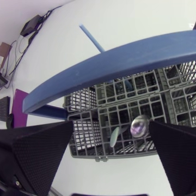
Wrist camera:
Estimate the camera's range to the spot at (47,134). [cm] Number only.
6.6
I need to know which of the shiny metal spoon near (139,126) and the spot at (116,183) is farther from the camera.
spot at (116,183)
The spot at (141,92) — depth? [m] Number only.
0.151
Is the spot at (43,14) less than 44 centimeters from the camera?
No.
